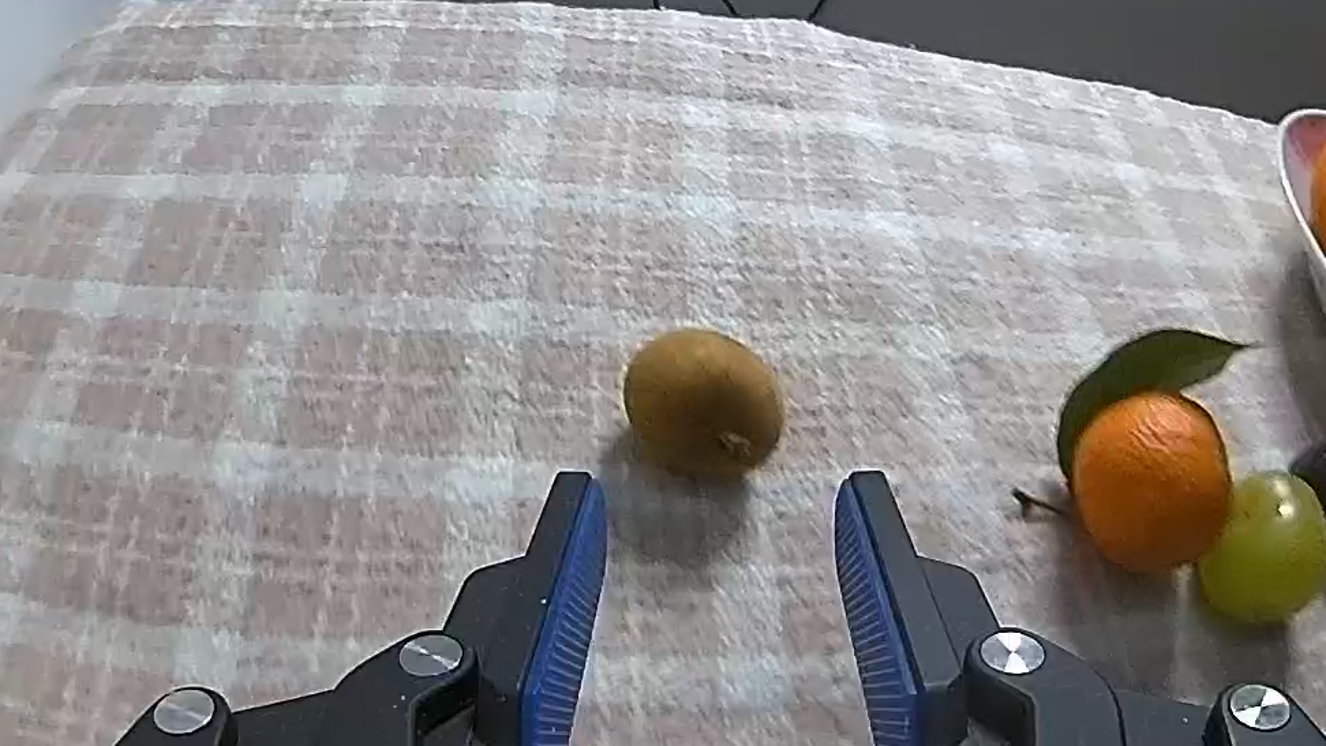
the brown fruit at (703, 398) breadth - 2.8 cm
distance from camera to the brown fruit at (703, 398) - 14.5 cm
